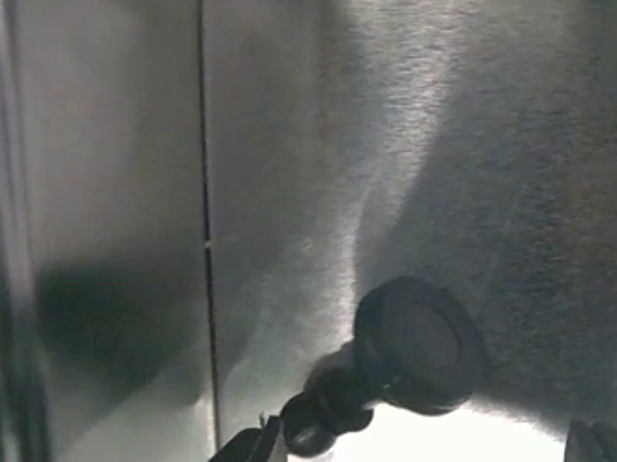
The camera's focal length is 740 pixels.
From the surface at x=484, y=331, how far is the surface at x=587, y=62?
4.1cm
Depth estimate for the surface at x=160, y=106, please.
10.8cm
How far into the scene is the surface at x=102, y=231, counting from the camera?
9.6cm
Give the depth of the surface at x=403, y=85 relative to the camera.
10.6cm
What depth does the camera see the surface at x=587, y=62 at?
9.5cm
